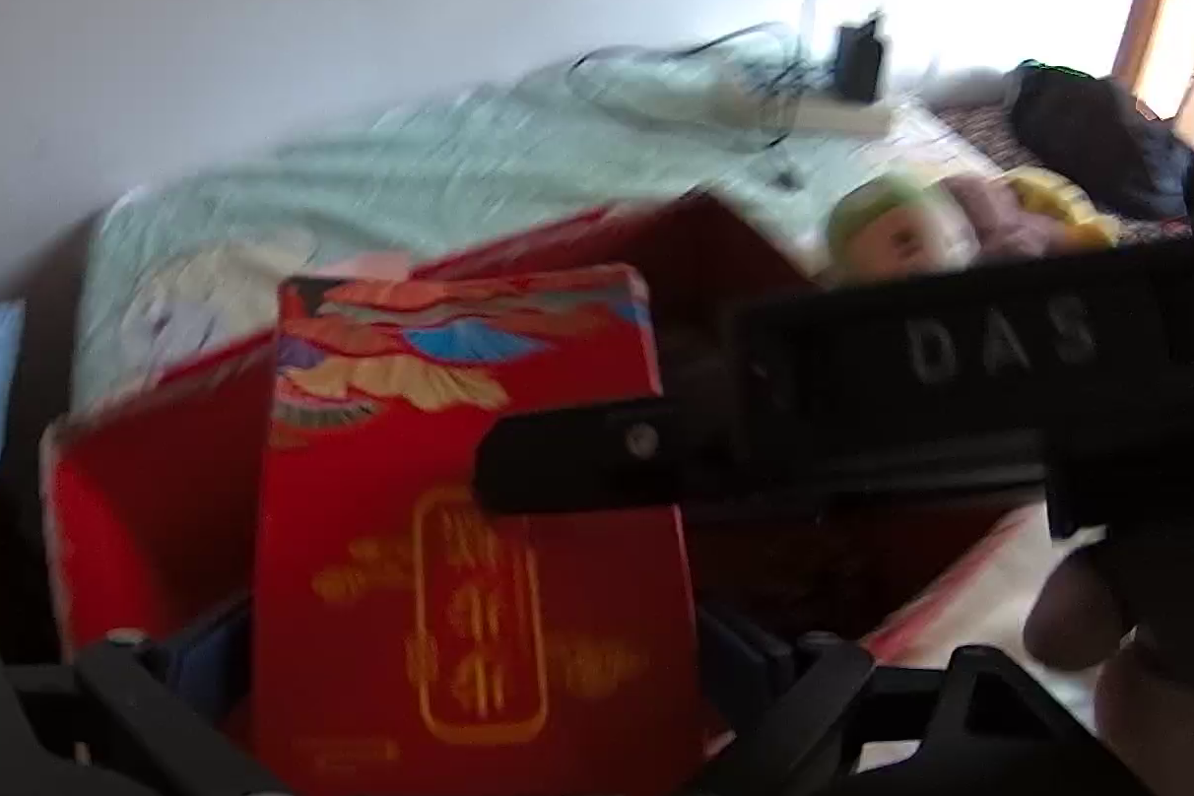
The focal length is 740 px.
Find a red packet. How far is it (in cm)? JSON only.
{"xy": [435, 649], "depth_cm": 12.0}
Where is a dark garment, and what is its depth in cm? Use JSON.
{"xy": [1082, 124], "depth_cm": 67.9}
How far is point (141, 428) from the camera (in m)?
0.248
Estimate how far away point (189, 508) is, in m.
0.290
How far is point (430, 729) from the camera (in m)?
0.115
